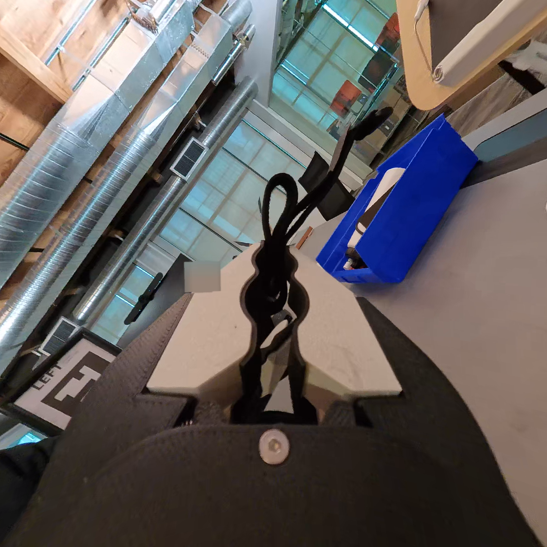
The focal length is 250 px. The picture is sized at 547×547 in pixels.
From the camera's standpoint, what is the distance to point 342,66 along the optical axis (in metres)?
4.92

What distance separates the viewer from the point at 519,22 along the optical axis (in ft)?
0.56

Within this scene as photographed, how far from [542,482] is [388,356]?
18.2 centimetres

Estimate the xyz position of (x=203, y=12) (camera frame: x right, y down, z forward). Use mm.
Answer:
(-859, -3204, 3118)

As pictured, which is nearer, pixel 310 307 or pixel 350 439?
pixel 350 439

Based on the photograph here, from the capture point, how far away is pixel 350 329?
8.1cm

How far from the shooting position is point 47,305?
10.802 feet

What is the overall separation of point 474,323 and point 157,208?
194.02 inches

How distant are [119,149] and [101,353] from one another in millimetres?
3094

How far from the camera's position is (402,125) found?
15.878 ft

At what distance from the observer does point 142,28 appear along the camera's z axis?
2.36m

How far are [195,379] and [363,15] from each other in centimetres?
690.9

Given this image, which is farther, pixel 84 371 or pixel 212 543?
pixel 84 371

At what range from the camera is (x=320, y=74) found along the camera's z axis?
4944mm

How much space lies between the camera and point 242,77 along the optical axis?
4.59 m

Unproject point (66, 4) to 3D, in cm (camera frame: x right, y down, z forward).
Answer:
(-176.3, -228.5, 216.1)

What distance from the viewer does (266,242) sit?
0.13 m

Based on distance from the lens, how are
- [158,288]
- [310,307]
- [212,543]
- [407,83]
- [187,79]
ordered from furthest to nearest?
[158,288] → [187,79] → [407,83] → [310,307] → [212,543]

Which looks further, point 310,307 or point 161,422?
point 310,307

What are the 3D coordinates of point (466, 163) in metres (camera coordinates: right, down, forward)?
(0.330, -0.188, 0.435)

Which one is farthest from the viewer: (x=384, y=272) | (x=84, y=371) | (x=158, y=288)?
(x=158, y=288)

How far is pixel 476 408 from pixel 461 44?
293mm

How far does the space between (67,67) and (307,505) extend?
375.4cm
